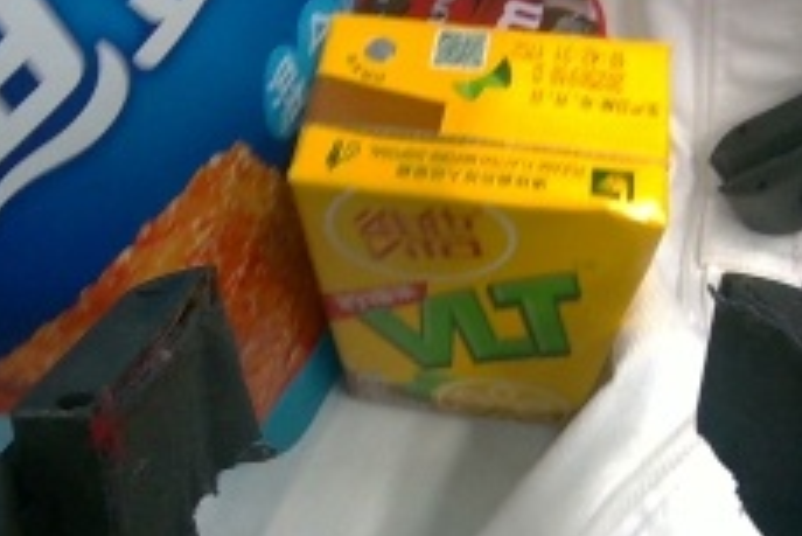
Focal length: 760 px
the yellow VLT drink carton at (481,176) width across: 61 mm
